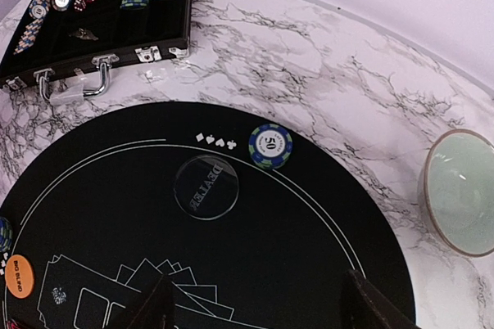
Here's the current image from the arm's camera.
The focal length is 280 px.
Compute the distance from the fingertips to the pale green bowl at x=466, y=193. Use centimetres. No need to be exact.
Answer: Around 26 centimeters
